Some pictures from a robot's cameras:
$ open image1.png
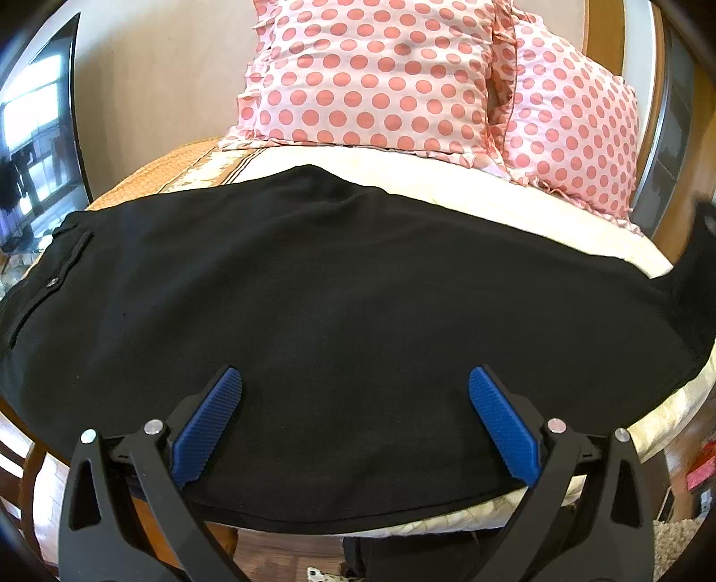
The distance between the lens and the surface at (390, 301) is 150 millimetres.
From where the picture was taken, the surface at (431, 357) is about 128 millimetres away.
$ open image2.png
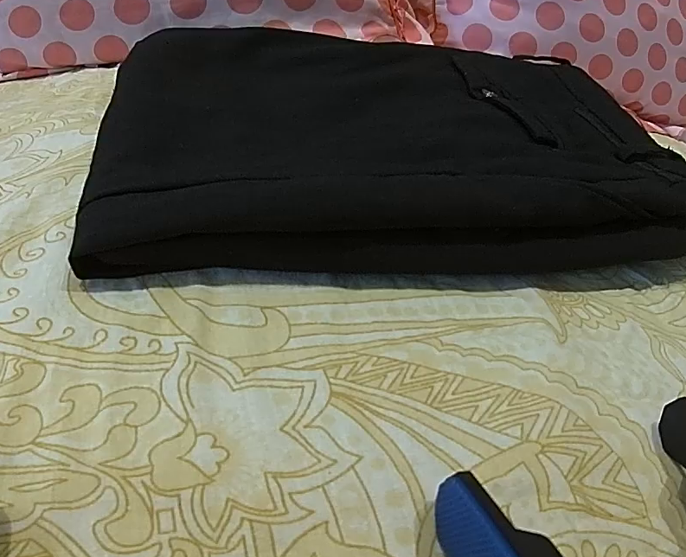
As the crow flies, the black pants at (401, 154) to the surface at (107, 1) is 284 millimetres.
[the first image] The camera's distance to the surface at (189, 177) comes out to 298 millimetres.
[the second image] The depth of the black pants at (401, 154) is 231 millimetres.
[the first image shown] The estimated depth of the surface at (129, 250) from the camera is 143 millimetres.
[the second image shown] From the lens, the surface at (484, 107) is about 292 millimetres away.
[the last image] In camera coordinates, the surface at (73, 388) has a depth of 125 millimetres.
